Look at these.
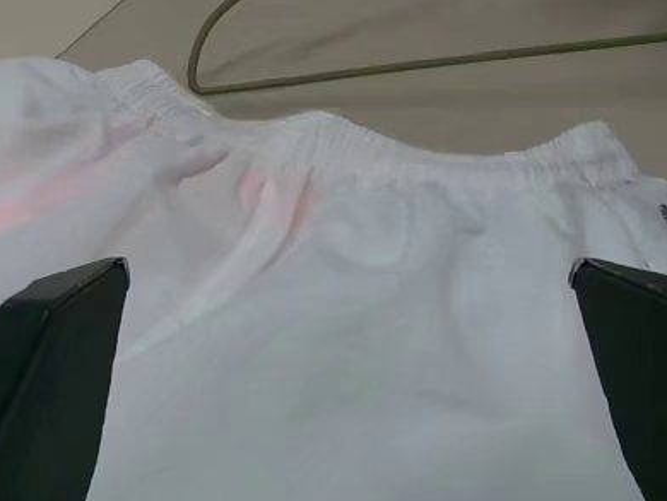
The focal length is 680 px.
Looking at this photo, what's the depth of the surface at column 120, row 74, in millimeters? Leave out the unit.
290
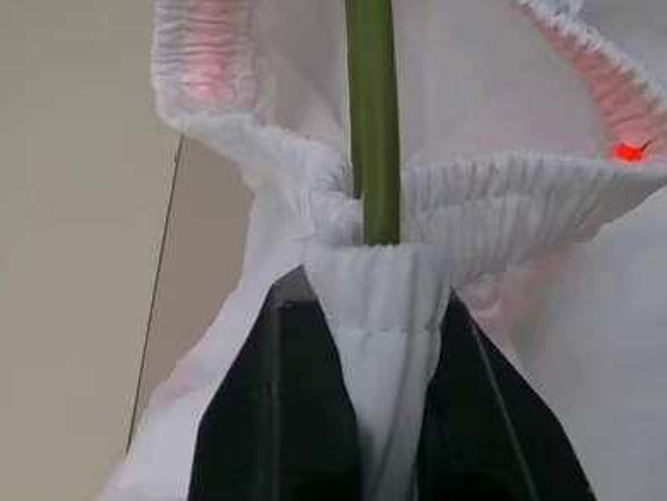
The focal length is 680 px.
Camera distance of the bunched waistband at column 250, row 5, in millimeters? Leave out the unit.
121
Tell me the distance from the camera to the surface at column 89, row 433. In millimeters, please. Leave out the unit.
286
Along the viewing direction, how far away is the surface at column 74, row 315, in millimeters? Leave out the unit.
329
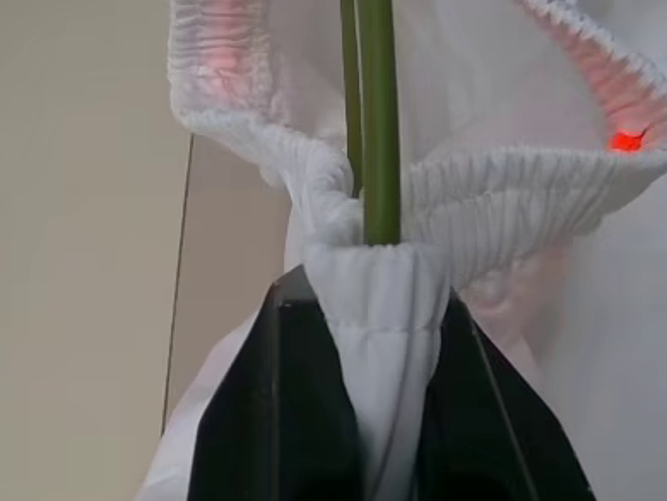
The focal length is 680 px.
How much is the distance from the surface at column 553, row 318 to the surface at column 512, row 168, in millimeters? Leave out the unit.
153
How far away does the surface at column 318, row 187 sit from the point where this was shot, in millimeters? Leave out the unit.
76
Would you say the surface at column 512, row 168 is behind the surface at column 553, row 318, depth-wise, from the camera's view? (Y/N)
N.
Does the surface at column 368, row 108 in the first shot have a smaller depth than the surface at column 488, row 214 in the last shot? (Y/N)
N.
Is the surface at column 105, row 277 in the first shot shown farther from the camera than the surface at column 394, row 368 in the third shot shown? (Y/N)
Y.
